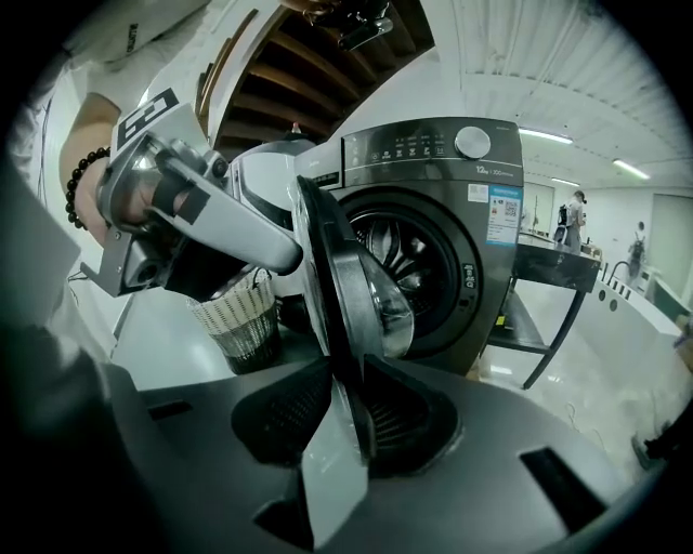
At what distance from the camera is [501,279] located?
26.2 centimetres

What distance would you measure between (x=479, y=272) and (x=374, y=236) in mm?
266

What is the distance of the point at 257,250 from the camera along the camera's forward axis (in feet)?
0.252

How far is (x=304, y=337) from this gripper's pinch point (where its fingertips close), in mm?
865

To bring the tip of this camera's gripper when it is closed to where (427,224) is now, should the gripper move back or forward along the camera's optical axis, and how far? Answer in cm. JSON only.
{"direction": "forward", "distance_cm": 21.5}

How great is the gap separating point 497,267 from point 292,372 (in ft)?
1.249

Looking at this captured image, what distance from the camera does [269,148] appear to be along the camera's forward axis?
62.5 centimetres

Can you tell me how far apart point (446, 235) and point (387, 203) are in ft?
0.481

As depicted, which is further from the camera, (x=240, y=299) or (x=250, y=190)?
(x=250, y=190)

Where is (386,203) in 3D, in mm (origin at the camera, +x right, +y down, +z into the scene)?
(83, -164, 347)

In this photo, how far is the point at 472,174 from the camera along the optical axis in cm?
23.3

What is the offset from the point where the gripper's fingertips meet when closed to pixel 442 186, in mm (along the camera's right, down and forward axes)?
(188, -227, 163)

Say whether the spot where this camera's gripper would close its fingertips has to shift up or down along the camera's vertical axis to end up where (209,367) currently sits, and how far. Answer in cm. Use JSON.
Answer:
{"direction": "down", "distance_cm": 47.4}

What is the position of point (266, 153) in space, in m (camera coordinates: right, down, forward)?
(-0.392, -0.586, 0.620)

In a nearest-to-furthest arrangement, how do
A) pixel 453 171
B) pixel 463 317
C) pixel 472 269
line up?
pixel 453 171 → pixel 472 269 → pixel 463 317

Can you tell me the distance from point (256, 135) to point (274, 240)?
6.030ft

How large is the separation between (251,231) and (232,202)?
0.018 meters

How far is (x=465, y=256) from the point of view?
0.296 metres

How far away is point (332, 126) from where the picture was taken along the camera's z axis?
4.972 ft

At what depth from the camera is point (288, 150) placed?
659 mm

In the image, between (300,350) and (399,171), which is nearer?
(399,171)

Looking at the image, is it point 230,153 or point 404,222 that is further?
point 230,153

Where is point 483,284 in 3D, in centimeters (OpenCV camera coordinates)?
(28.2, 1.7, 28.6)

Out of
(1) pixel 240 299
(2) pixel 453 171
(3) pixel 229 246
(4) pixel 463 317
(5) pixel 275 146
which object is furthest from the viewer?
(5) pixel 275 146

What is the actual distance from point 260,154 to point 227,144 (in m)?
1.034

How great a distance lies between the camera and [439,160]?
0.254m

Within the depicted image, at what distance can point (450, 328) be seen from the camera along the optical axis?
0.361 meters
